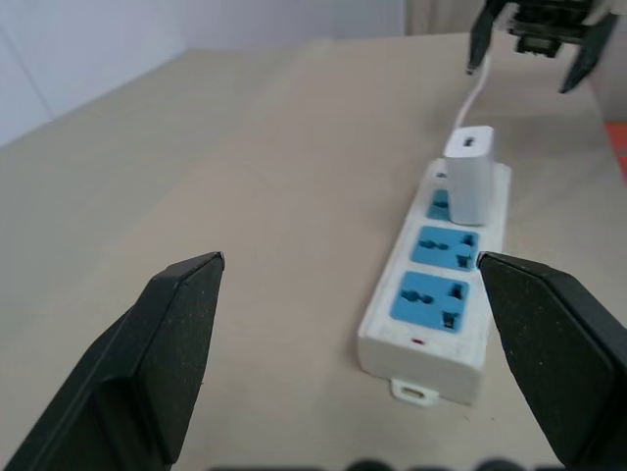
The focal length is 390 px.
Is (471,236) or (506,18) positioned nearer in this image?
(471,236)

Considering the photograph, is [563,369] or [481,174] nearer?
[563,369]

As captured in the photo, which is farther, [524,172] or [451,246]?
[524,172]

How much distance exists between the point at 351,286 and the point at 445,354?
9.2cm

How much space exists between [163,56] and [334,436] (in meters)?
0.859

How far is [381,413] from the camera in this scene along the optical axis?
0.184 meters

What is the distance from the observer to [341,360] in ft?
0.686

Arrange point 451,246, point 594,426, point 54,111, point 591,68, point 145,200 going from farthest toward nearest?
1. point 54,111
2. point 145,200
3. point 591,68
4. point 451,246
5. point 594,426

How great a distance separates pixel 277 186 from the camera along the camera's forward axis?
35.7cm

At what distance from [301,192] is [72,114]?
0.544 meters

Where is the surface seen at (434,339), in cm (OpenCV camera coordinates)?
(5.4, 4.5, 17.1)

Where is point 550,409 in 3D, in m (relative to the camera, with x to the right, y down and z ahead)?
(0.045, 0.033, 0.072)

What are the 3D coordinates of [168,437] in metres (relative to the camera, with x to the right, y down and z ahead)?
(-0.025, 0.035, 0.067)

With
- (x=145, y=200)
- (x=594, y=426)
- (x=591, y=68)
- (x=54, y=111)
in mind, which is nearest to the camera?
(x=594, y=426)

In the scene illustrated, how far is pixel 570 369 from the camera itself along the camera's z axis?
67mm

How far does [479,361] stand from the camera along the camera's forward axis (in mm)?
164

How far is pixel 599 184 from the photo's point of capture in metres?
0.285

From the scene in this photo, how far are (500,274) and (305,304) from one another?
6.39 inches

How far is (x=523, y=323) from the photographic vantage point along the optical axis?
8.1cm

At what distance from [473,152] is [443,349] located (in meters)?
0.106

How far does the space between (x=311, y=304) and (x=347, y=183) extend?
138mm

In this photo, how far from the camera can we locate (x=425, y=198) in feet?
0.832

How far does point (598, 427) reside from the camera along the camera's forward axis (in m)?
0.061
